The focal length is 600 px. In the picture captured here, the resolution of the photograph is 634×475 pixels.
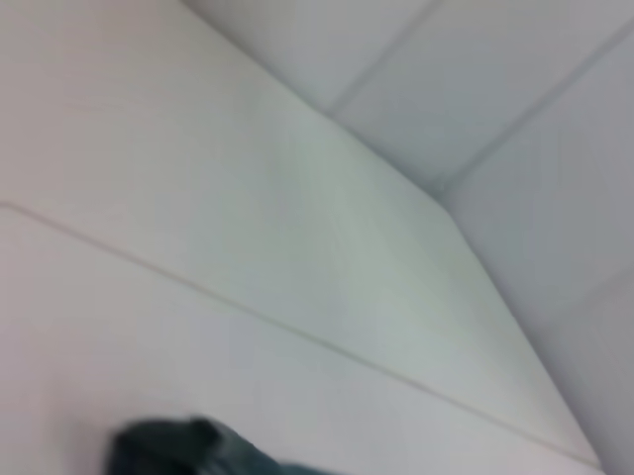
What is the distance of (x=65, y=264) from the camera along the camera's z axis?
354 millimetres

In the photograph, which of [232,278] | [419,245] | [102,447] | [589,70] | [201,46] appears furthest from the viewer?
[589,70]

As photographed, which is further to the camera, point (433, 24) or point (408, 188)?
point (408, 188)

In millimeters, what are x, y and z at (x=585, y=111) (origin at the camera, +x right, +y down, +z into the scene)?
(504, -238, 1115)

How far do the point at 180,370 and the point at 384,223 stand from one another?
1.849 feet

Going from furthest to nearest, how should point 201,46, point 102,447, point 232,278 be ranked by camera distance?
point 201,46
point 232,278
point 102,447

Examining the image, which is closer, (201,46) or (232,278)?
(232,278)

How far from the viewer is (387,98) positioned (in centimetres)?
103.6

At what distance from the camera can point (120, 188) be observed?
446 millimetres

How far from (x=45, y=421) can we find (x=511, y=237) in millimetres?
1012

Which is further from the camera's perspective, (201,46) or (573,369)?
(573,369)

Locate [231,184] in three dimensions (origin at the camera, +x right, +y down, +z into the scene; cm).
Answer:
(-7.7, -5.5, 58.9)

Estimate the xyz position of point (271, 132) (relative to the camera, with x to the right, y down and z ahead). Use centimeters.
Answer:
(-5.0, -14.2, 78.4)

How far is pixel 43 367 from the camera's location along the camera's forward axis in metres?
0.296

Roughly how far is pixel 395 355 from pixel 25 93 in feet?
1.320

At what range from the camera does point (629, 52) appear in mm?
1088

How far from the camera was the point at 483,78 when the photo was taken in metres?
1.050

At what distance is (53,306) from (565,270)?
3.077 ft

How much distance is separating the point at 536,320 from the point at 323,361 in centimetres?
69.5

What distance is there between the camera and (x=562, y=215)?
43.14 inches

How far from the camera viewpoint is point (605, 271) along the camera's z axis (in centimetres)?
101.4

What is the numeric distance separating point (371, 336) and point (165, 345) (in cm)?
27.1

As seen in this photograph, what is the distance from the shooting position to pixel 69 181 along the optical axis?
0.407 meters
